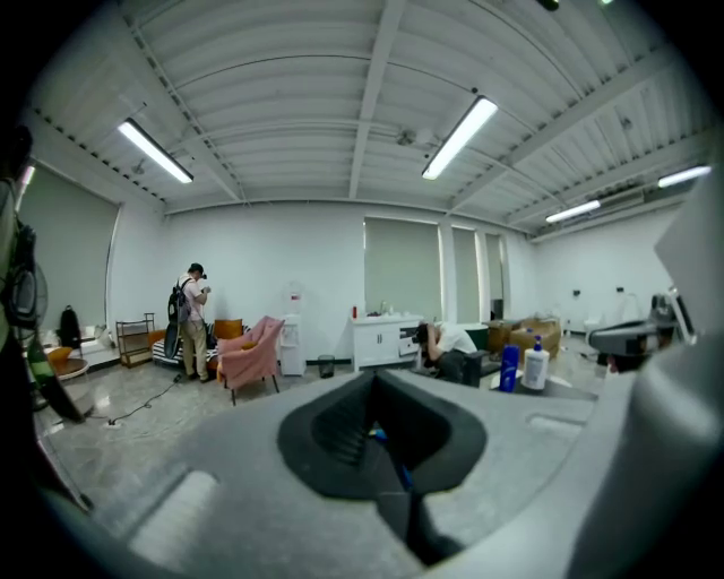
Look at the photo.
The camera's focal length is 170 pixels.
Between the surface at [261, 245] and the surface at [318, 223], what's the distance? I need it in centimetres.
98.0 centimetres
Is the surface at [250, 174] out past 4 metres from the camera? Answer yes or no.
no
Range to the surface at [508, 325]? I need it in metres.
2.420 metres
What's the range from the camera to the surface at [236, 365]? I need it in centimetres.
124.9 centimetres
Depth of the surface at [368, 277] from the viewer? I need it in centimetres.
282.0 centimetres
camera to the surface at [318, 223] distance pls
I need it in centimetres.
262.5 centimetres
